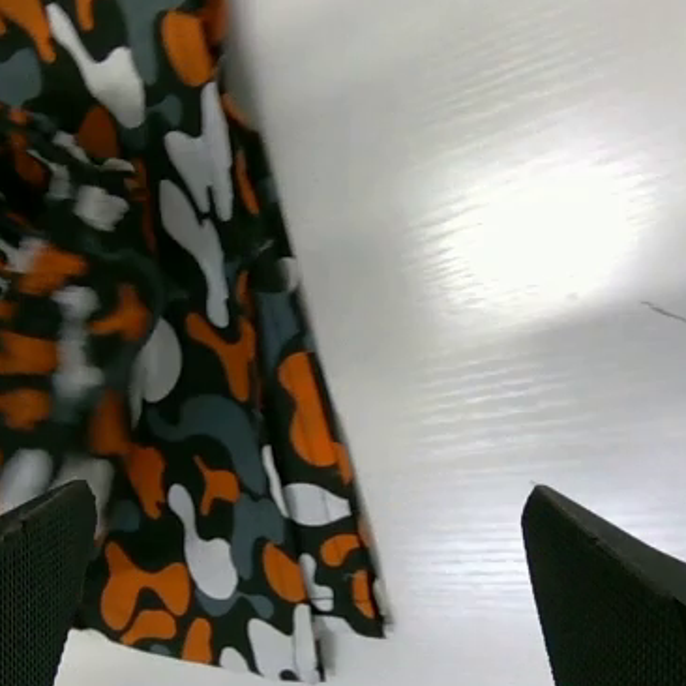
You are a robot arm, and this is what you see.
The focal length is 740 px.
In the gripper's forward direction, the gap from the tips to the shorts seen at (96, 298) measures 13 cm.
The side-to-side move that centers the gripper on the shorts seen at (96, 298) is 8 cm left.
